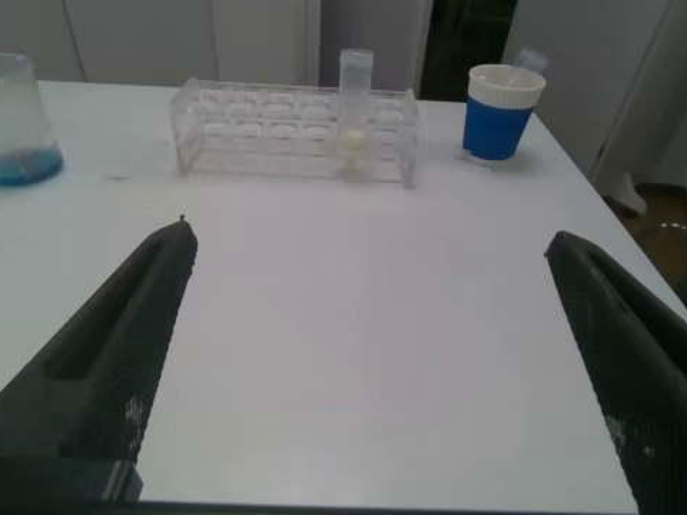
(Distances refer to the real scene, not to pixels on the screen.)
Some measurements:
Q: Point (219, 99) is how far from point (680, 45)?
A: Point (680, 45) and point (219, 99) are 1.555 m apart.
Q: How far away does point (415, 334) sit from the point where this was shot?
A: The camera sees point (415, 334) at a depth of 0.323 m.
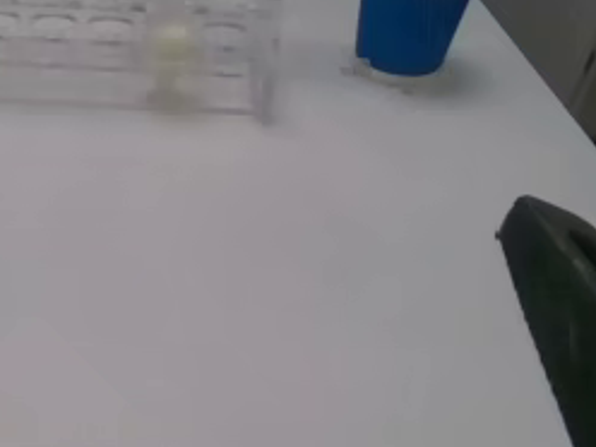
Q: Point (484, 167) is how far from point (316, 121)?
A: Point (316, 121) and point (484, 167) are 0.100 m apart.
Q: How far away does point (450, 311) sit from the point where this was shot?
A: The camera sees point (450, 311) at a depth of 0.372 m.
